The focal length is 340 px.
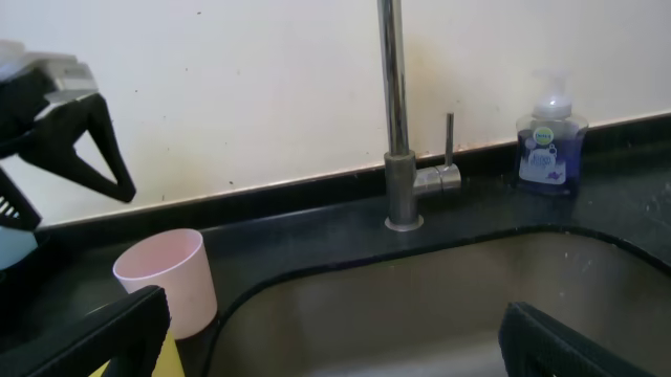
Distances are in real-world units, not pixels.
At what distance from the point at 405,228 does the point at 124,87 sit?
41.6 cm

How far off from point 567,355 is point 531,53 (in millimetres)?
539

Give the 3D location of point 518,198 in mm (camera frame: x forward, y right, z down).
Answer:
(468, 253, 9)

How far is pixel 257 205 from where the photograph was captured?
0.521 m

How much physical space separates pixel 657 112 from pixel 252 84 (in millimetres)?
638

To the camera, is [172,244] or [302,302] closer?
[172,244]

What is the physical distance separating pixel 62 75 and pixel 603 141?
0.708 meters

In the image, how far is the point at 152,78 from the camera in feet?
1.489

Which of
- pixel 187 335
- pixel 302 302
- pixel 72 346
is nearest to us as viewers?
pixel 72 346

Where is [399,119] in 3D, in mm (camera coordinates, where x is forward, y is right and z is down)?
(405, 78, -85)

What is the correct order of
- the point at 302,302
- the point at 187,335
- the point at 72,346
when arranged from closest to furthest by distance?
the point at 72,346, the point at 187,335, the point at 302,302

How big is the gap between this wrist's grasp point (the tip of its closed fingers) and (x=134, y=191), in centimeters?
24.3

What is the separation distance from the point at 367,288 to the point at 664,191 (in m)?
0.398

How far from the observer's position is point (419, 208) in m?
0.480

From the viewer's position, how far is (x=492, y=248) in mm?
409

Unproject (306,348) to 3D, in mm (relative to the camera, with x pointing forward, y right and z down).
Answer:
(426, -34, 195)

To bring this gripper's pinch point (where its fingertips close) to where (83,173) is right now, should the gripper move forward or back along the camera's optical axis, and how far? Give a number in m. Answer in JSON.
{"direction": "forward", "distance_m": 0.128}

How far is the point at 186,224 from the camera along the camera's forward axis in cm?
52.3

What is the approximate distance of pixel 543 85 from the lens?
0.515 m

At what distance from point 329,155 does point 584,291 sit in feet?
1.178

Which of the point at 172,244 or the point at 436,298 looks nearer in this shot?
the point at 172,244

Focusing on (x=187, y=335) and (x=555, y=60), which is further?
(x=555, y=60)

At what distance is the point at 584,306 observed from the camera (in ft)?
1.221

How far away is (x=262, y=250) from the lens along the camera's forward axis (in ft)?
1.470

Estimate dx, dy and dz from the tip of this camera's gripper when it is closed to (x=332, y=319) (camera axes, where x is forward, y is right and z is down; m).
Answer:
(0.320, -0.002, 0.122)

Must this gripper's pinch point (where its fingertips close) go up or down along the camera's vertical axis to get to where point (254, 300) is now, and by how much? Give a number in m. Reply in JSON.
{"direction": "down", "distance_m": 0.084}

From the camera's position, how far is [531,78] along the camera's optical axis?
508mm
